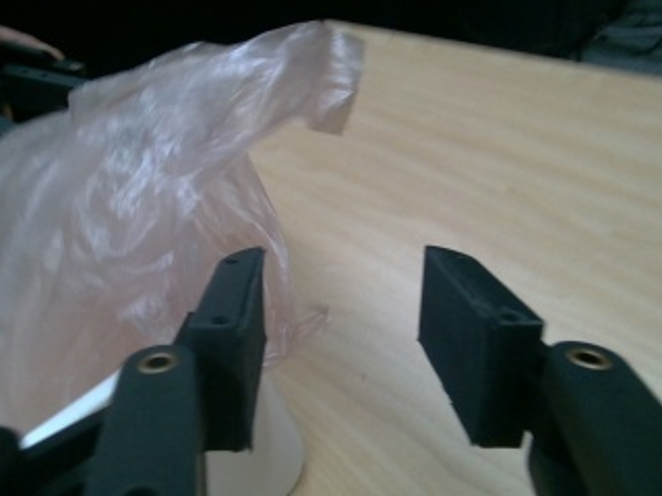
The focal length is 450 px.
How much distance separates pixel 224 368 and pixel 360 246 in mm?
269

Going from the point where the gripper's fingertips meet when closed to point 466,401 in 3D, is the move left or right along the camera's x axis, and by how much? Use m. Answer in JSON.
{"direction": "right", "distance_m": 0.022}

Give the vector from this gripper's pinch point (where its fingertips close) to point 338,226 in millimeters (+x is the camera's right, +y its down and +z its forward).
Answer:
(3, -24, 245)

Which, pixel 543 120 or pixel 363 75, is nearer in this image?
pixel 543 120

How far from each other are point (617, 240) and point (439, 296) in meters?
0.258

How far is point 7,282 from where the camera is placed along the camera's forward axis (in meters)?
0.159

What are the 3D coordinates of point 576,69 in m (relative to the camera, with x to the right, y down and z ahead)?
(0.230, -0.168, 0.435)

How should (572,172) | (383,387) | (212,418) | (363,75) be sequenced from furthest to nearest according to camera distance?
(363,75)
(572,172)
(383,387)
(212,418)

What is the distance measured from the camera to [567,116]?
1.277 feet

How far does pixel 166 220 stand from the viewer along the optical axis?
15.6 centimetres

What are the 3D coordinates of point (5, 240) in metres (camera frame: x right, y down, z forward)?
(-0.122, -0.003, 0.159)

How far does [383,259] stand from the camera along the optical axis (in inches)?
12.81

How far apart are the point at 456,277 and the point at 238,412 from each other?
0.153 ft

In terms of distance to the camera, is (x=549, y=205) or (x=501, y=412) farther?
(x=549, y=205)

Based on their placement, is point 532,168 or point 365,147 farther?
point 365,147

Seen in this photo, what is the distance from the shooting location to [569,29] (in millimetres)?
1477

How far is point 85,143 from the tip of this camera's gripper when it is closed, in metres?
0.117

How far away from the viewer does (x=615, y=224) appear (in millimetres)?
305

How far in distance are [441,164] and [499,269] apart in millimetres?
121

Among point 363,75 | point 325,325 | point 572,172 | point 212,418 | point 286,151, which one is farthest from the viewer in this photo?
point 363,75

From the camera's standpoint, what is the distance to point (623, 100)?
389 millimetres

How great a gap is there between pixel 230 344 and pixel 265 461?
0.508 ft

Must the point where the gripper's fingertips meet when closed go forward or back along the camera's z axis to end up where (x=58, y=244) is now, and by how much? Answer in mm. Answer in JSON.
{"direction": "forward", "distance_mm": 44}

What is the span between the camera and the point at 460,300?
8.3cm

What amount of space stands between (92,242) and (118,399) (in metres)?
0.114

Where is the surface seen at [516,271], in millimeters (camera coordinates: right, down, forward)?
(118, 15, 295)

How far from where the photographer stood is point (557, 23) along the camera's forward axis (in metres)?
1.437
